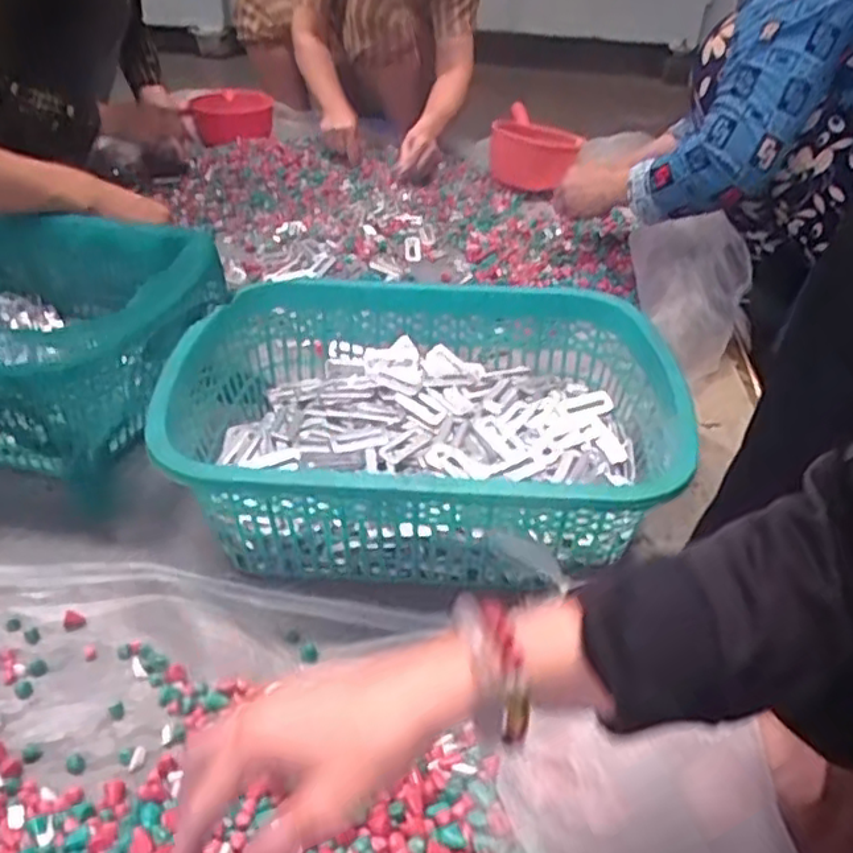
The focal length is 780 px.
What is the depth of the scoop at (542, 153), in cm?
160.7
